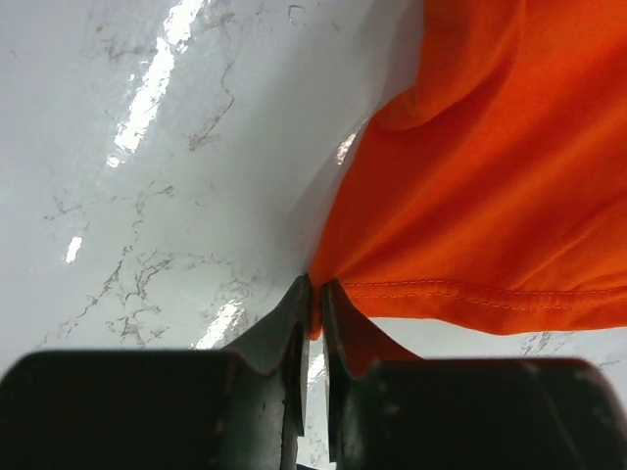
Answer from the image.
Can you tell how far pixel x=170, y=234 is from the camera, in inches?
5.3 in
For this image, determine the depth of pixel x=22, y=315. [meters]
0.144 m
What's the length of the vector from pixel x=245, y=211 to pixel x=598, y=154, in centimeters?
12.5 cm
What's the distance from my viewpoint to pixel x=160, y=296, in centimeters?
14.7 cm
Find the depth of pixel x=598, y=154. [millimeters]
134 mm
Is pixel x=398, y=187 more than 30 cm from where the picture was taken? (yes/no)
no
